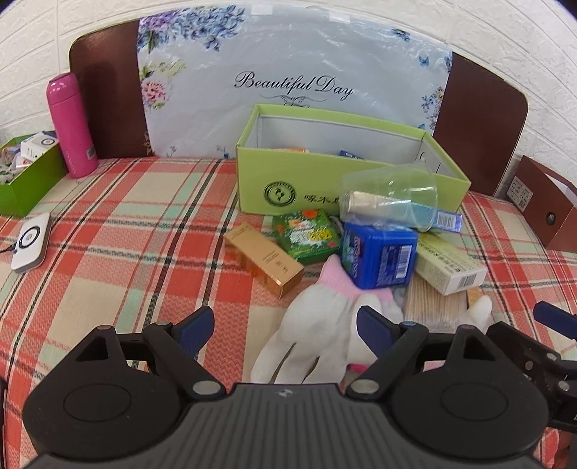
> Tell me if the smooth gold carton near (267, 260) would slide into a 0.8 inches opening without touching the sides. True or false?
False
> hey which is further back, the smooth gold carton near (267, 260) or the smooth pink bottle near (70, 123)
smooth pink bottle
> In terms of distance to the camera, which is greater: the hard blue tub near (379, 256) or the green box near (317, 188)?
green box
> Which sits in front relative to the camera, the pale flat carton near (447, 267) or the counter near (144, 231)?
pale flat carton
